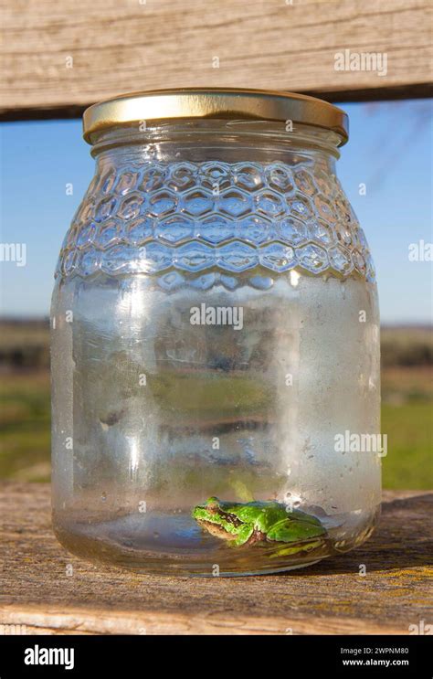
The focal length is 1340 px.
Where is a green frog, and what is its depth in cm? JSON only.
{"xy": [261, 525], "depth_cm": 39.0}
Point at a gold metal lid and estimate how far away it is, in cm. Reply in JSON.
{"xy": [213, 108], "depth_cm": 39.1}
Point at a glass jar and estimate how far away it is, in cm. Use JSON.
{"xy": [216, 342], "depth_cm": 39.3}
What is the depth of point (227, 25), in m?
0.46
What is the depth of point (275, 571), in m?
0.40
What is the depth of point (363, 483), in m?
0.42
